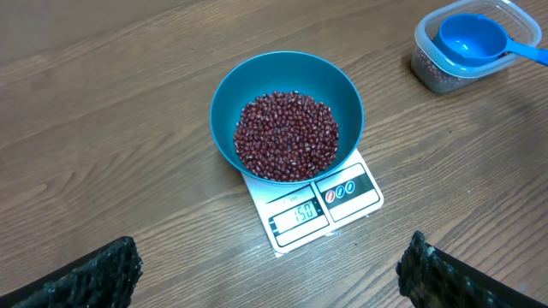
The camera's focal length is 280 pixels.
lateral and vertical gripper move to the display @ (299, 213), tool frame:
1 inch to the right, then 6 inches down.
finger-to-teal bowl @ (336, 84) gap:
11 inches.
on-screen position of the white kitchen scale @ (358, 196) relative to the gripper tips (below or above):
Above.
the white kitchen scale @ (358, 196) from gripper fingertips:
11 inches.
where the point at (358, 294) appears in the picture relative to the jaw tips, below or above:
Below.
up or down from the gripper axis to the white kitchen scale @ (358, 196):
Down.
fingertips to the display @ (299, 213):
10 inches.
